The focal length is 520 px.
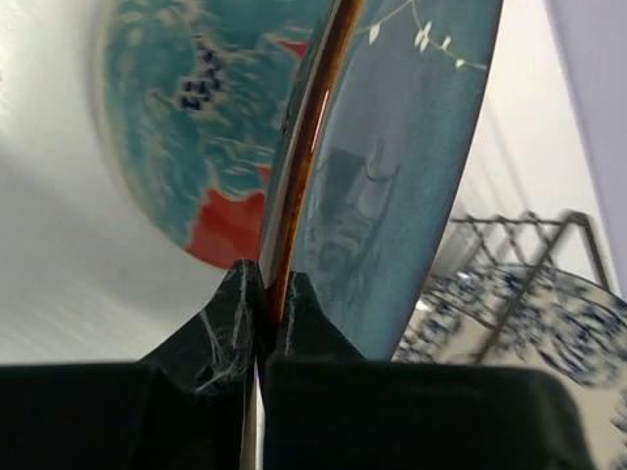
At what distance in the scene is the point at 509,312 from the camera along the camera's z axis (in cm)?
41.0

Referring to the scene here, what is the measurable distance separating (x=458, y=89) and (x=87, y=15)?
0.569 ft

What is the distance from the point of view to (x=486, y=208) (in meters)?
0.496

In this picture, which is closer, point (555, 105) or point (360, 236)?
point (360, 236)

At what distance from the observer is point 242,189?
30.1 cm

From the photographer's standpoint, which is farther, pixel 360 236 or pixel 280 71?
pixel 280 71

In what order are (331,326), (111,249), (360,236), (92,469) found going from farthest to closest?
(111,249) → (360,236) → (331,326) → (92,469)

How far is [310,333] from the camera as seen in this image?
94 millimetres

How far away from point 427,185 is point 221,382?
168 millimetres

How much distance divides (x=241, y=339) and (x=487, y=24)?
17.9 cm

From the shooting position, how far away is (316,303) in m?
0.112

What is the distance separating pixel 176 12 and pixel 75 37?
4.9 cm

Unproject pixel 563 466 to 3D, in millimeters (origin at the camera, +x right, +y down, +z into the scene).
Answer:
(15, 14, 31)

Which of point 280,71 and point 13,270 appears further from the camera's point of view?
point 280,71

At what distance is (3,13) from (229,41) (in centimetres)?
10.8

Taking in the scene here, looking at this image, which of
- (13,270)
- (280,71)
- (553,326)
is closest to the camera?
(13,270)

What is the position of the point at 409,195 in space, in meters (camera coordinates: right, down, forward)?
(0.038, -0.016, 0.208)

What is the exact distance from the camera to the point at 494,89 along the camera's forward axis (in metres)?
0.455

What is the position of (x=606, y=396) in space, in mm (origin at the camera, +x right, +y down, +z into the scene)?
(200, 110, 358)

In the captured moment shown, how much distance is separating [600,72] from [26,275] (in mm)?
528

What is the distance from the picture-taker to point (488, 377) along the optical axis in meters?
0.034

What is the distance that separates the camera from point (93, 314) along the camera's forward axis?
0.272m

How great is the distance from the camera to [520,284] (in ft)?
1.361
